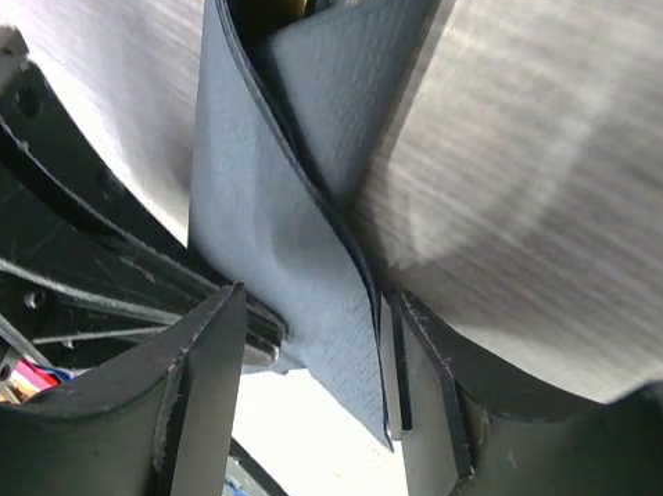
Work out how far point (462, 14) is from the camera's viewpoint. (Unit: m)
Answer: 0.094 metres
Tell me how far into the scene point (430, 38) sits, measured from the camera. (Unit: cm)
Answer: 10.1 centimetres
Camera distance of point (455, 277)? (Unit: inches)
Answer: 5.2 inches
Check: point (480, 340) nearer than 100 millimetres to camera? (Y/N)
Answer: N
